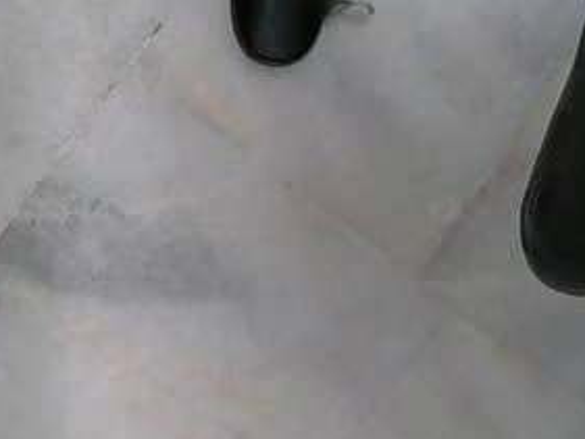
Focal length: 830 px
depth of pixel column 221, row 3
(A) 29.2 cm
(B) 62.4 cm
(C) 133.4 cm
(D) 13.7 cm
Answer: B
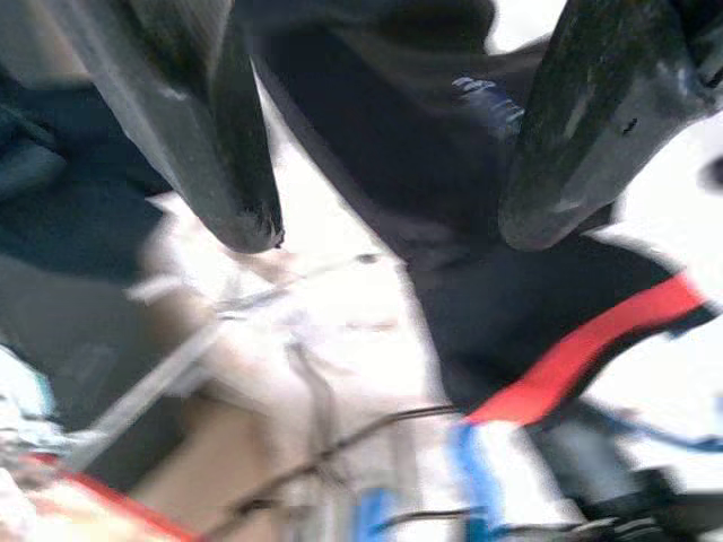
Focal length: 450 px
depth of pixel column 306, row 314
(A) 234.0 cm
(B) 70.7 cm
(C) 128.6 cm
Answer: C
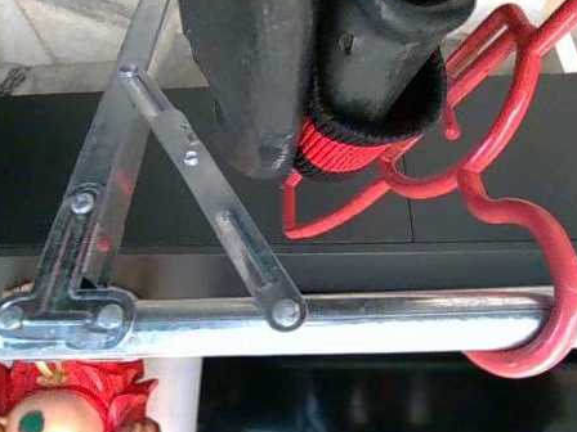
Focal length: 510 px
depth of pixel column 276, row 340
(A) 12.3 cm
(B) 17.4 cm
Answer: B
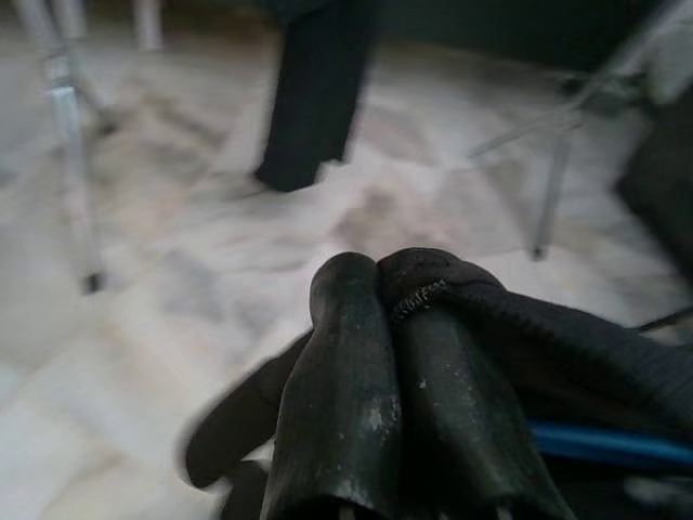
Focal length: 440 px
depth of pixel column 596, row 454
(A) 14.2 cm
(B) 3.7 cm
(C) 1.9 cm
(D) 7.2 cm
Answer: D
